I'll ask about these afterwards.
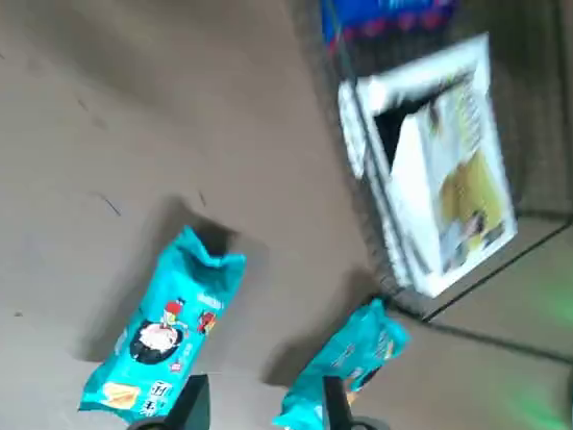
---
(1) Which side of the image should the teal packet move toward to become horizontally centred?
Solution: right
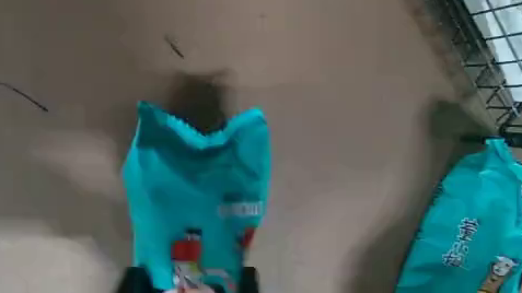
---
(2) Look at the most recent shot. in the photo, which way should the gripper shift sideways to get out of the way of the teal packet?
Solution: left
